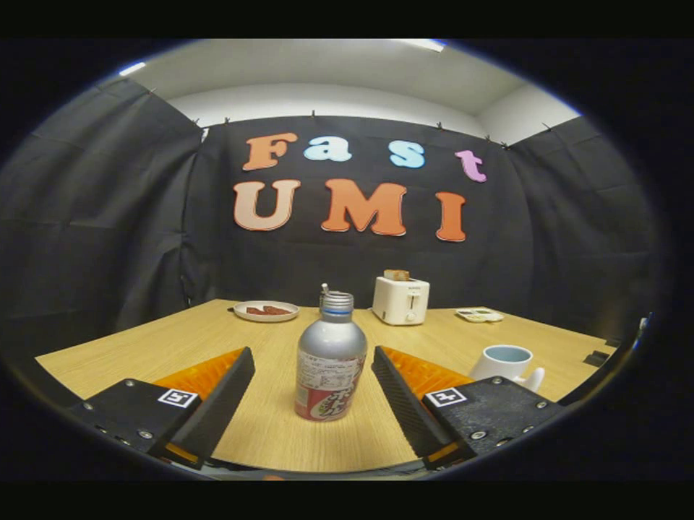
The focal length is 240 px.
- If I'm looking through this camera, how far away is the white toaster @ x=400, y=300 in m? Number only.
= 0.61
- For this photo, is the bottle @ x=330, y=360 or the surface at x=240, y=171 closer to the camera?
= bottle @ x=330, y=360
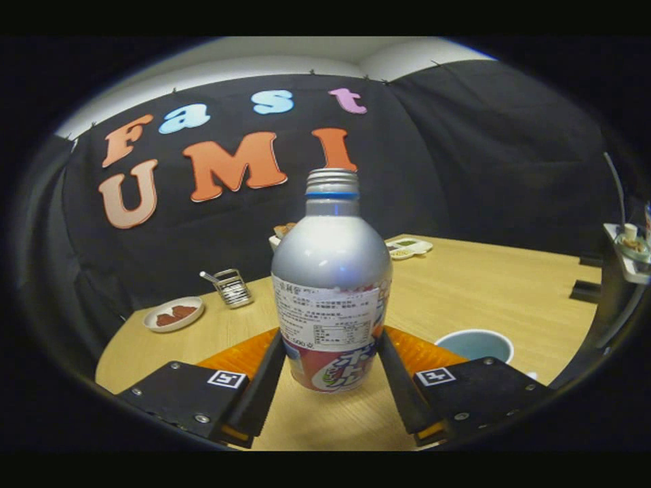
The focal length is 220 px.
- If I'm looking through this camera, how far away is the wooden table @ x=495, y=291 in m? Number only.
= 0.28
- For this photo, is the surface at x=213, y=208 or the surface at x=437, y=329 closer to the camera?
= surface at x=437, y=329
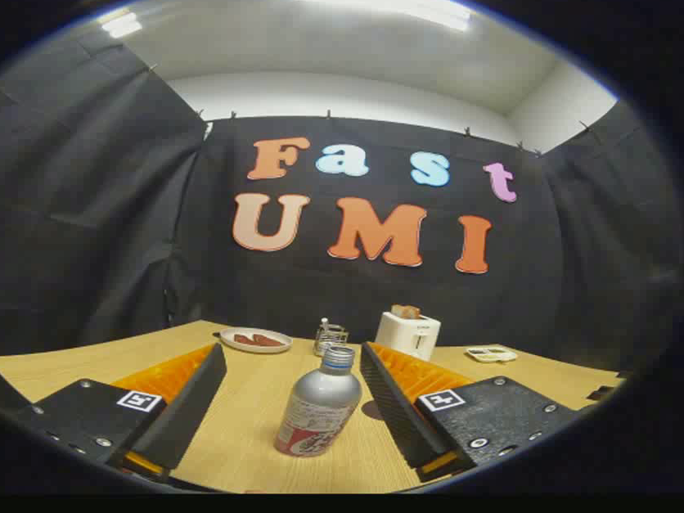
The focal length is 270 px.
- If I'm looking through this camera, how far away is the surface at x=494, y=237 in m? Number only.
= 0.86
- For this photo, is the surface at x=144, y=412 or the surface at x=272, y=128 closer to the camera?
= surface at x=144, y=412
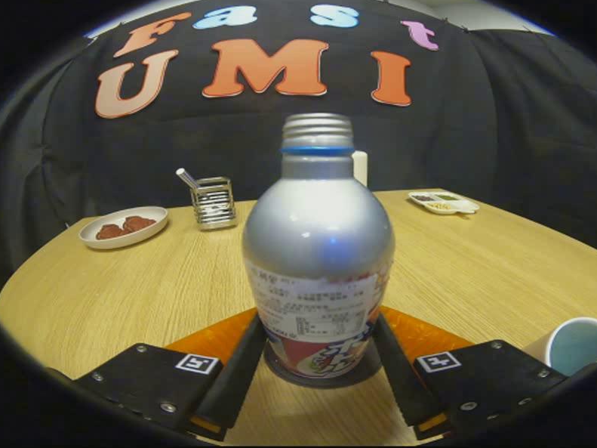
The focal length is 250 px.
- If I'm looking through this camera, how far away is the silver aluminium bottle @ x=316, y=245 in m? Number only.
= 0.08
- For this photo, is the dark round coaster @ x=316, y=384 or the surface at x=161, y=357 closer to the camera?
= surface at x=161, y=357
